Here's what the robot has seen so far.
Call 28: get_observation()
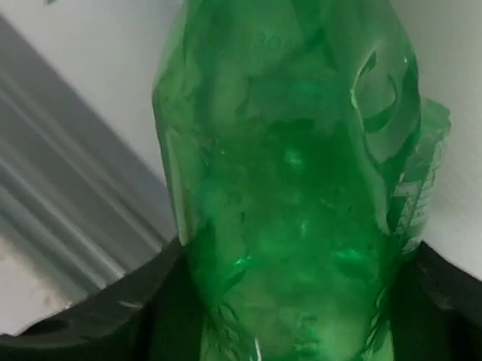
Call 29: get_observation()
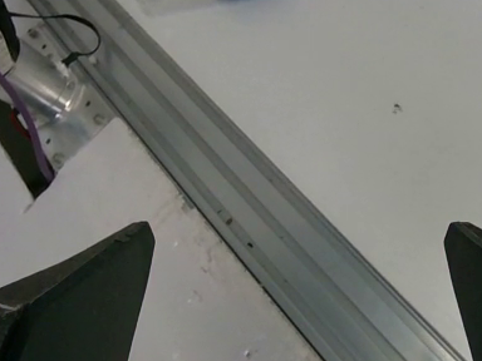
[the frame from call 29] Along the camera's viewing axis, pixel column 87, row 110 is 21.9 in out.
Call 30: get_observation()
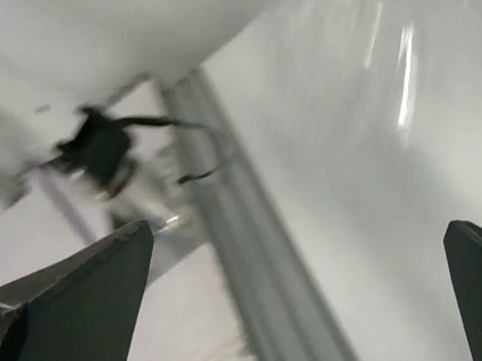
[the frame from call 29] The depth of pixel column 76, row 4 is 24.8 in.
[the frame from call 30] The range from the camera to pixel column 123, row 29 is 33.1 in.
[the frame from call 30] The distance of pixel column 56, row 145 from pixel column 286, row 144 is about 9.6 in.
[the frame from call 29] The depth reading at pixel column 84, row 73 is 23.0 in.
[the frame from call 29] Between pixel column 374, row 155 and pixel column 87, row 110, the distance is 12.5 in.
